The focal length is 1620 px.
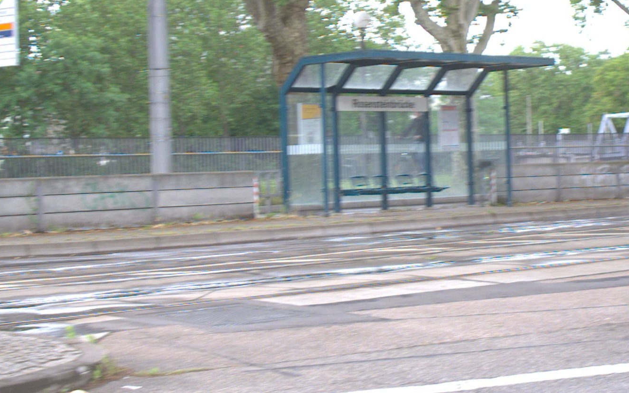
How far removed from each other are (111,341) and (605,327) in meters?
3.59

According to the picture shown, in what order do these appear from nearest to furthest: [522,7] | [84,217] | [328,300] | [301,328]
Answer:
[301,328] < [328,300] < [84,217] < [522,7]

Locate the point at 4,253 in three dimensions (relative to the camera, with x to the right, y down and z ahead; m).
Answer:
(-3.57, 0.65, 18.67)

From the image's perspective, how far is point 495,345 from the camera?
10340 mm

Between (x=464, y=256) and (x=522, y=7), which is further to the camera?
(x=522, y=7)

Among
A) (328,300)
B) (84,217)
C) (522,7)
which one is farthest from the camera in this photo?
(522,7)

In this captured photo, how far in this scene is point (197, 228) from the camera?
69.7ft

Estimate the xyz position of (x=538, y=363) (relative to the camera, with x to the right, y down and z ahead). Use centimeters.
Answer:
(134, 100, 971)

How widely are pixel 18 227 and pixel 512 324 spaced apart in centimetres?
1218

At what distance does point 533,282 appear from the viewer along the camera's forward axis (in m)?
13.8

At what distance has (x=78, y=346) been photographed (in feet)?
31.1

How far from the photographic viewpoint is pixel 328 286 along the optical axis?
45.3 ft

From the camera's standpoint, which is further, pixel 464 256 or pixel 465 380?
pixel 464 256

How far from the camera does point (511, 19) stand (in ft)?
127

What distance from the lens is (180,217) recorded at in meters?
24.4

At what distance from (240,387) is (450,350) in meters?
1.92

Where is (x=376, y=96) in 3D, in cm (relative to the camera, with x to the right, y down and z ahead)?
(105, -169, 2745)

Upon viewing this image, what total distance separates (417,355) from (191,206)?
14.9 meters

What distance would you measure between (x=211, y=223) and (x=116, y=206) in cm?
152

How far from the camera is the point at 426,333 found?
10769mm

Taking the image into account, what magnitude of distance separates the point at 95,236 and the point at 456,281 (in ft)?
22.5

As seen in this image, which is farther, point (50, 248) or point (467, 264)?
point (50, 248)

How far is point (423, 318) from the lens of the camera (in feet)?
37.9
